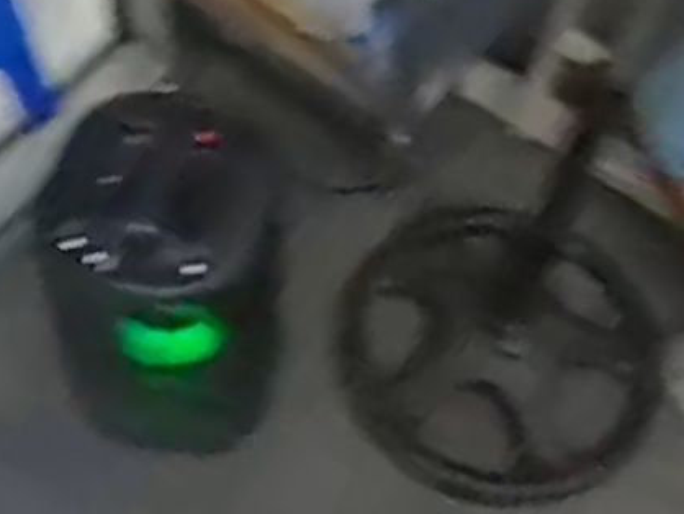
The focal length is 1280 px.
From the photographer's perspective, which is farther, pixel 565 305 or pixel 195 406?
pixel 565 305

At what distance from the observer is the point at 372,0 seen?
1615 millimetres

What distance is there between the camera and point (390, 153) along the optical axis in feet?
5.89

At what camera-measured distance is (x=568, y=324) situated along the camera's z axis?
161.9 cm

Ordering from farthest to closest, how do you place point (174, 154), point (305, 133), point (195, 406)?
point (305, 133), point (195, 406), point (174, 154)

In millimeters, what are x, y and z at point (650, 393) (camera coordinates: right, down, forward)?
(380, 168, 1594)

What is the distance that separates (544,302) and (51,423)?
0.68 meters

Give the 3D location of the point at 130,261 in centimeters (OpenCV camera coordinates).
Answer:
(-20.3, 0.4, 122.2)

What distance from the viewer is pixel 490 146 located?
177.0cm

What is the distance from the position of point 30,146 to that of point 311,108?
1.279ft

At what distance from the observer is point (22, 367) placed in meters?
1.64

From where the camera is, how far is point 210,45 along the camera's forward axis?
166.8 centimetres

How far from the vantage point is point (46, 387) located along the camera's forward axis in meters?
1.65

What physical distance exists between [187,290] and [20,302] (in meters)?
0.47

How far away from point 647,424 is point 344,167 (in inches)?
21.19

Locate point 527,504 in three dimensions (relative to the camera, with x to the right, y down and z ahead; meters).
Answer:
(0.230, 0.307, 1.607)

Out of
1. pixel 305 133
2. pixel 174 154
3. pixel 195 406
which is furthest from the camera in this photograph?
pixel 305 133

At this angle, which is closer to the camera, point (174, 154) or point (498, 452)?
point (174, 154)

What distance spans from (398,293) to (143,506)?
0.44 metres

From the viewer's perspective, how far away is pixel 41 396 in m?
1.65

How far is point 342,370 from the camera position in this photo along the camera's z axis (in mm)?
1595

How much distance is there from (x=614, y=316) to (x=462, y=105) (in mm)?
364
